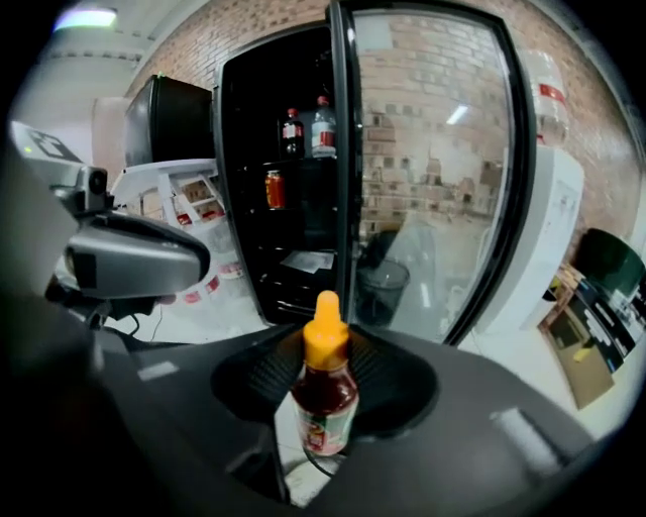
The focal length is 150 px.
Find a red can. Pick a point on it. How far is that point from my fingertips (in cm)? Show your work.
Where the fingertips would meet: pixel (314, 326), depth ~ 10.7 cm
Red can: pixel (275, 182), depth ~ 42.0 cm
Ahead = object depth - fingertip depth = 42.0 - 10.7 = 31.3 cm
Right of the fingertips ~ -14.1 cm
Down from the fingertips ~ -27.1 cm
Distance = sqrt(ahead**2 + right**2 + down**2) = sqrt(31.3**2 + (-14.1)**2 + (-27.1)**2) = 43.7 cm
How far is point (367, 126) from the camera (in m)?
0.521
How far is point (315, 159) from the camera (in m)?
0.369
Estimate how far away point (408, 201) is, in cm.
63.2
